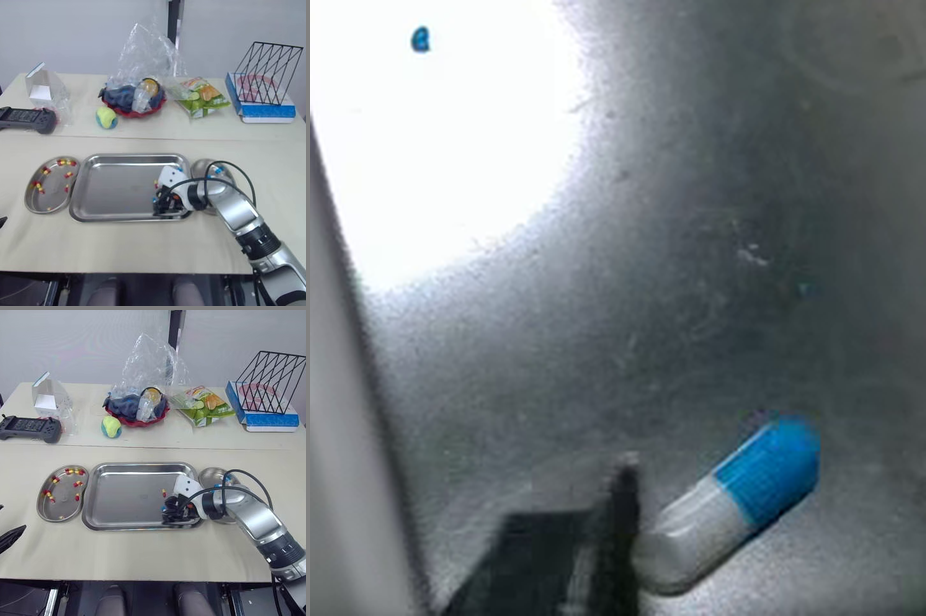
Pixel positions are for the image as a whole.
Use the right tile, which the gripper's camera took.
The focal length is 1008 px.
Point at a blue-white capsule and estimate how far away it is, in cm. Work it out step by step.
Pixel: (733, 503)
Endpoints: (642, 576), (815, 437)
Size in pixels = sqrt((815 - 642)**2 + (576 - 437)**2) = 222 px
Actual size ~ 2.3 cm
Depth = focal length * actual size / size in pixels = 1008 * 2.3 / 222 = 10.4 cm
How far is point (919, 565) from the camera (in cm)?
10.1
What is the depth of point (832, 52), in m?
0.12
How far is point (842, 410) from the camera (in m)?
0.11
